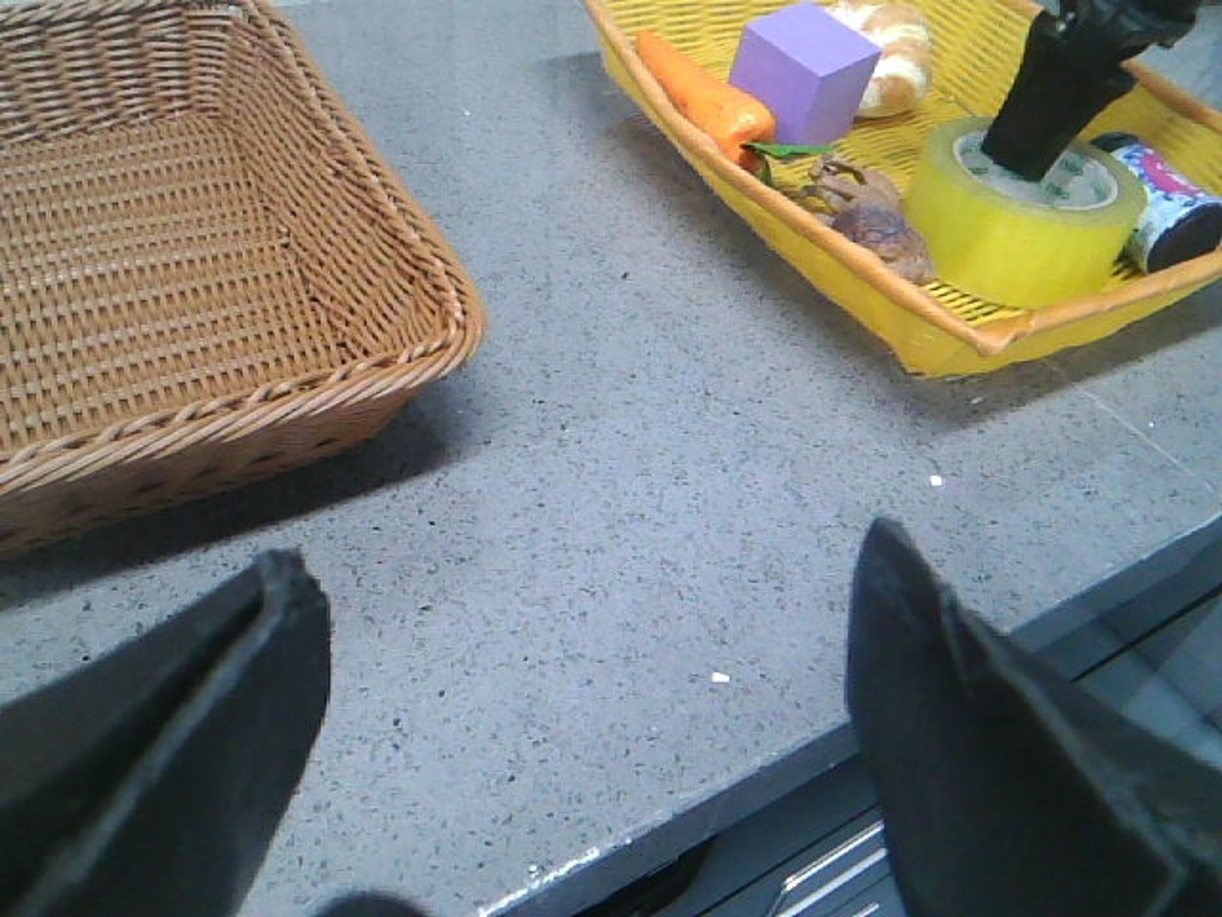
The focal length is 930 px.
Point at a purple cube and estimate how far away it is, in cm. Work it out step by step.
Position in the image: (799, 62)
Opposite edges: (739, 49), (859, 98)
Span in pixels = sqrt((859 - 739)^2 + (98 - 49)^2) = 130 px
Actual span: about 7.6 cm
Distance from the camera = focal length * actual span / span in pixels = 930 * 7.6 / 130 = 54.4 cm
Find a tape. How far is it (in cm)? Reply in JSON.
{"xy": [1020, 243], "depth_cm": 44.7}
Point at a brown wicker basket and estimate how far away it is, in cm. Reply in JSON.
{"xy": [231, 287], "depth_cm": 41.5}
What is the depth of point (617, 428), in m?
0.390
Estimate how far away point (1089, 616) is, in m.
0.359
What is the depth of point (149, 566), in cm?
32.0
